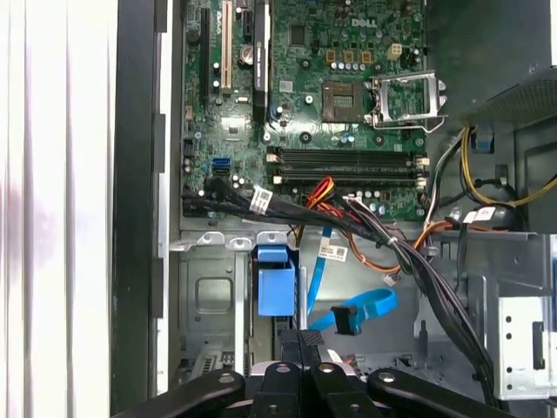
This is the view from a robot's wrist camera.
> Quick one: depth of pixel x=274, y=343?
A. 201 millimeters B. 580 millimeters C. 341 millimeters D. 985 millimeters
A.
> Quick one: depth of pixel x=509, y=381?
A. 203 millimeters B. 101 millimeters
A.
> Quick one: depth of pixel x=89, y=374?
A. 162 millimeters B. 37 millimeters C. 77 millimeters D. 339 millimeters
D.
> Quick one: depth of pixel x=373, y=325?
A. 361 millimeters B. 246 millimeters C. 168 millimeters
A.
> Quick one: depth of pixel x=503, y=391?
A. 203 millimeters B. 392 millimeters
A.
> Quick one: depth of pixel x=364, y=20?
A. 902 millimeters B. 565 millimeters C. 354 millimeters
C.
